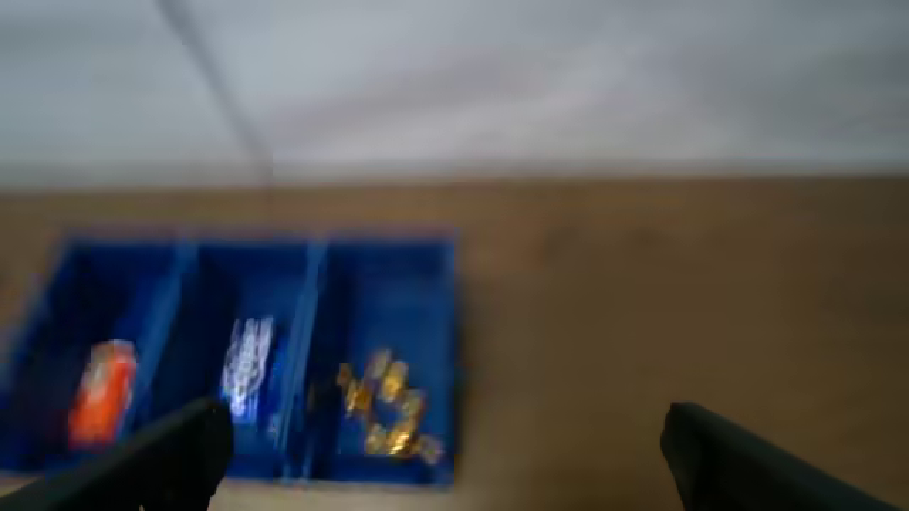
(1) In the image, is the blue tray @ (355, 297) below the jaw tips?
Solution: No.
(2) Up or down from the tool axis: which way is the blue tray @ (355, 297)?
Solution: Move the gripper down.
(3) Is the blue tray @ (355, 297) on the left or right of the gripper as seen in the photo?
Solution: Hmm, left.
